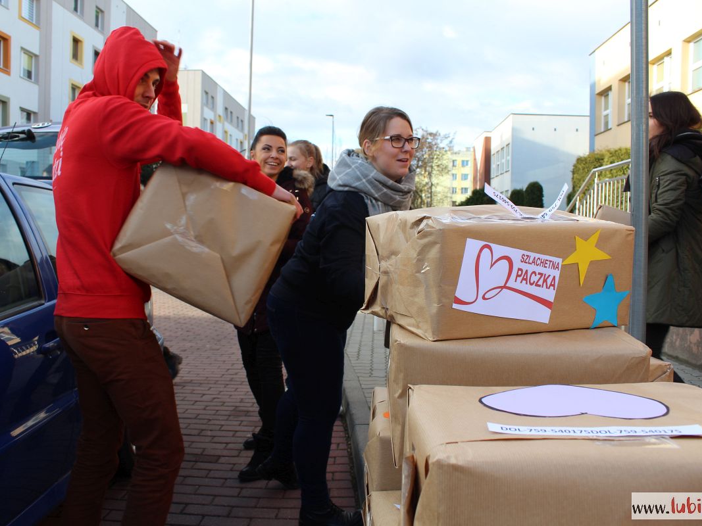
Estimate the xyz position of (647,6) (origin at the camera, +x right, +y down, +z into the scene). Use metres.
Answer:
(1.05, -0.91, 2.28)

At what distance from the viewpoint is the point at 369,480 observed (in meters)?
2.21

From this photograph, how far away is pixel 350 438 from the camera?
407cm

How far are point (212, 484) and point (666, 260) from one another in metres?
2.57

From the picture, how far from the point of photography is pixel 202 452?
3890 mm

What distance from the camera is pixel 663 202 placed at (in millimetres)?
3046

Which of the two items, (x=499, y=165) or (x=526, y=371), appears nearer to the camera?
(x=526, y=371)

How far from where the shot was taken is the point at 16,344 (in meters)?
2.25

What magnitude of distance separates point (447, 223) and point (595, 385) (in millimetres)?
530

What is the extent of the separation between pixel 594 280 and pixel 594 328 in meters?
0.14

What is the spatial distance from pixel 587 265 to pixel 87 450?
1732 millimetres

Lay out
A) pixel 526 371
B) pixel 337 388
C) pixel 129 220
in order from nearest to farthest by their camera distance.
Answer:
1. pixel 526 371
2. pixel 129 220
3. pixel 337 388

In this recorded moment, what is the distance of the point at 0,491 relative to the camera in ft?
6.81

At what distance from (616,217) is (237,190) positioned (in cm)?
142

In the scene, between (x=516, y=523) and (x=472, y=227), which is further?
(x=472, y=227)

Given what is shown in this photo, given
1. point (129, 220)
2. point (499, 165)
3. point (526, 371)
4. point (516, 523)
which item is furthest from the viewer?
point (499, 165)

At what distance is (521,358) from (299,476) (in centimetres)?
137

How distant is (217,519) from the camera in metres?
2.99

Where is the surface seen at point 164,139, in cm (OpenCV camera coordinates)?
(-56, -37, 191)

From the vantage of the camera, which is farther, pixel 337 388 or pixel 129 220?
pixel 337 388

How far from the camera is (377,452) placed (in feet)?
6.87

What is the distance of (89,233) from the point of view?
1.97 meters

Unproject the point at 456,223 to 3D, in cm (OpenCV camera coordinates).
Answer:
(27, -10, 164)
